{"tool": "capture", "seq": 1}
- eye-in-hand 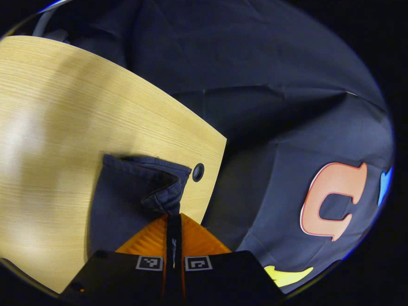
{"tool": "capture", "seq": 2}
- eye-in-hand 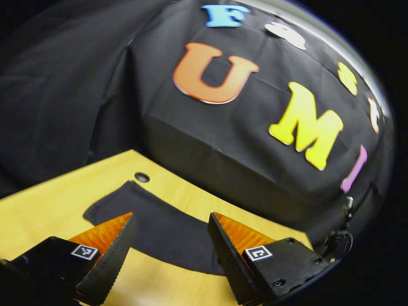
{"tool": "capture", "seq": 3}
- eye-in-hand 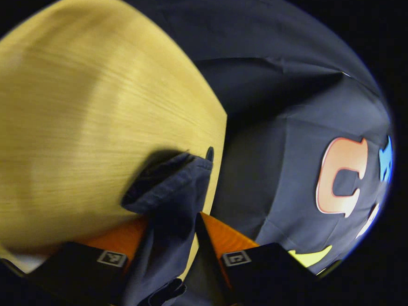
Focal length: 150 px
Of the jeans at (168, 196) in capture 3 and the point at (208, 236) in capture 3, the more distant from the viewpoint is the jeans at (168, 196) in capture 3.
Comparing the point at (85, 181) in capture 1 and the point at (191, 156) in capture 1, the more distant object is the point at (191, 156) in capture 1.
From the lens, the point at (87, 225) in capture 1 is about 15.2 centimetres away.
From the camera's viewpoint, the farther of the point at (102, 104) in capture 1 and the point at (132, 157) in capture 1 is the point at (132, 157) in capture 1.
